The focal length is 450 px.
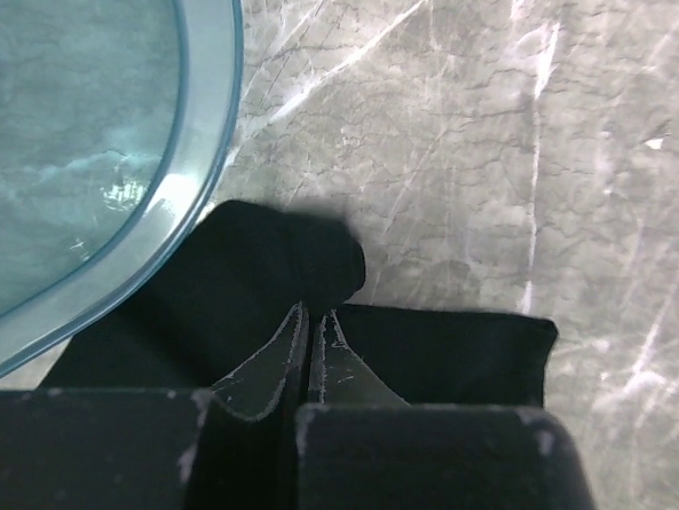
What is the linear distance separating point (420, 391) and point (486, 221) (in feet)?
0.26

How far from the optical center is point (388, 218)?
0.616ft

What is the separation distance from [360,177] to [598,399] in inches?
5.76

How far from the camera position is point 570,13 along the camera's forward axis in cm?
19.0

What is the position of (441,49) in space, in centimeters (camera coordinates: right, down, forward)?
(4.2, -8.5, 18.6)

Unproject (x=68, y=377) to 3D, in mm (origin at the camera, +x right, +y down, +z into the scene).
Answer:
(-112, 51, 182)

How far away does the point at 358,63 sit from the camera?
0.601ft

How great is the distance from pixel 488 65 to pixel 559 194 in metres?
0.06

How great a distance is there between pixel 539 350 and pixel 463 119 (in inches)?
4.11

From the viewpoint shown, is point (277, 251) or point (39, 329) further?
point (277, 251)

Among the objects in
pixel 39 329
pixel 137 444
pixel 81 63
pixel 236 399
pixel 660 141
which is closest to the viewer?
pixel 137 444

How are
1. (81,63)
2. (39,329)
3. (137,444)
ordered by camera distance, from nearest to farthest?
1. (137,444)
2. (39,329)
3. (81,63)

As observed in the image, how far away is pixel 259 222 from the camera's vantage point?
7.18 inches

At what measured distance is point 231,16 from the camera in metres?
0.10

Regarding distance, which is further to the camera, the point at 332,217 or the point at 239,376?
the point at 332,217

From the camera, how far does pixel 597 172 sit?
0.640 feet

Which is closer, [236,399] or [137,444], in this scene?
[137,444]

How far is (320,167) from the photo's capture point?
18.4 cm

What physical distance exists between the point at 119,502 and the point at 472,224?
0.18m

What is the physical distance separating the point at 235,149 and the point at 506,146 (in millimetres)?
113

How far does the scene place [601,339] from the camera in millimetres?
199

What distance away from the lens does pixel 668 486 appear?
0.21 meters

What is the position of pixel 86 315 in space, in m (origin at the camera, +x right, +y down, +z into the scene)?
(-0.062, 0.015, 0.109)
